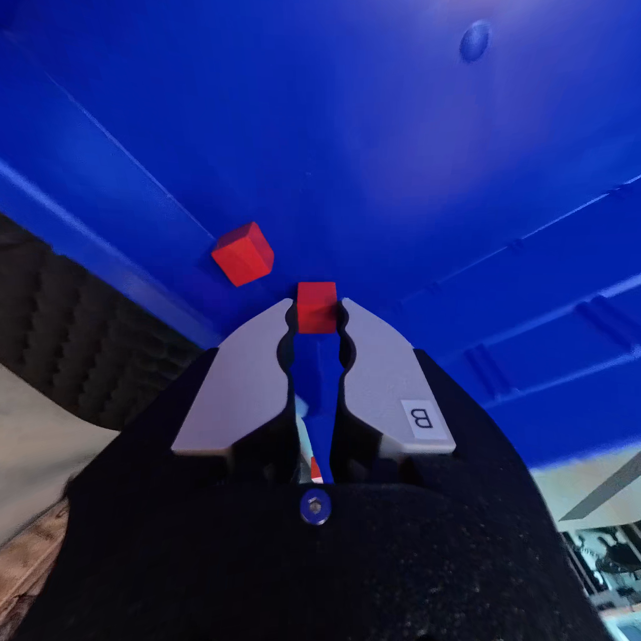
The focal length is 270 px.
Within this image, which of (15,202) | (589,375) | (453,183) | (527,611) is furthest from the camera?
(453,183)

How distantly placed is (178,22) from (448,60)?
95 mm

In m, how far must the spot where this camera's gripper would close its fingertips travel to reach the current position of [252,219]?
0.053

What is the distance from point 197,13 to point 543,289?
17.2cm

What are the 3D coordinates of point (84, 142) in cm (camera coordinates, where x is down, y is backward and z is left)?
(-6.5, -9.7, 8.6)

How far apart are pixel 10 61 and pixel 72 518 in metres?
0.136

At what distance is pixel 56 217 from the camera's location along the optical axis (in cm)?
8.3

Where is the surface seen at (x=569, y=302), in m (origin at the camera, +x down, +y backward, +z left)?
(-0.008, -0.115, -0.107)

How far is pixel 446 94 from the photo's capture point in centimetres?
10.5

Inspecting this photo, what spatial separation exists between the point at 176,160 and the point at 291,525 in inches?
5.34

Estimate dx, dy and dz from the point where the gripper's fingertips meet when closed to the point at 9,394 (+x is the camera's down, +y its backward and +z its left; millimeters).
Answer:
(61, -48, 221)

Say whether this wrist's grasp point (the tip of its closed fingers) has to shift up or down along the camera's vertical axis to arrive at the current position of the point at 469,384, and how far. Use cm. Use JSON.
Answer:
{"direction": "down", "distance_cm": 3.7}

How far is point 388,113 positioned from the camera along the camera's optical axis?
108 millimetres

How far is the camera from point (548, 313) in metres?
0.118

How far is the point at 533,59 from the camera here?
100 mm

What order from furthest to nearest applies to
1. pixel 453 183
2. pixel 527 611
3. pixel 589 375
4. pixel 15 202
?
1. pixel 453 183
2. pixel 589 375
3. pixel 15 202
4. pixel 527 611

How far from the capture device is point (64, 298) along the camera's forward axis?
5.40 inches

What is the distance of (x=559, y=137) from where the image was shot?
0.116 metres

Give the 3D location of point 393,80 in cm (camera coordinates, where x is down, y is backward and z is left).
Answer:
(-9.1, -10.2, -2.8)

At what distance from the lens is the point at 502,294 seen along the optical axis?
0.135m

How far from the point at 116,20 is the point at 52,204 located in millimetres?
65

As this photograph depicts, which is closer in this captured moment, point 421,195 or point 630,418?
point 630,418

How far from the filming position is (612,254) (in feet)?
0.382

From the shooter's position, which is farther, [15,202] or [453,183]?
[453,183]

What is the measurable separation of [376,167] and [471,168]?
44 mm

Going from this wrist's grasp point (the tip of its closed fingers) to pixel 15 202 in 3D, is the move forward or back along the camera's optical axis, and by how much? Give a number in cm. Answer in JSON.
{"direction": "back", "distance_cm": 6.5}

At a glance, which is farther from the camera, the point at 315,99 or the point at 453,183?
the point at 453,183
